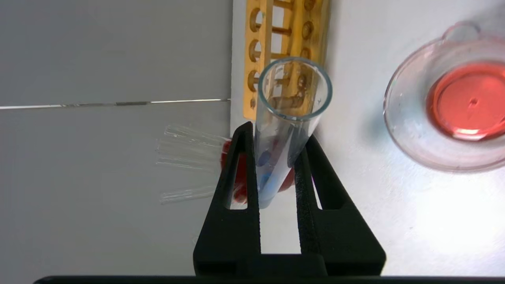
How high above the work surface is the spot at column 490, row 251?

0 mm

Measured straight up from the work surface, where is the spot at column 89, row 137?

235 mm

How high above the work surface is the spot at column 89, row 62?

222 mm

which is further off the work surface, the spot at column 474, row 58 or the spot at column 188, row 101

the spot at column 188, row 101

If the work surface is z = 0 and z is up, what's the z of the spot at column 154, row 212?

151 mm

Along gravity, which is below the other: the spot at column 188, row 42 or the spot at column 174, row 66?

the spot at column 188, row 42

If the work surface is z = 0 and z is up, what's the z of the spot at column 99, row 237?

242 mm

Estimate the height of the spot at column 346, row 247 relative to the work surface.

188 mm

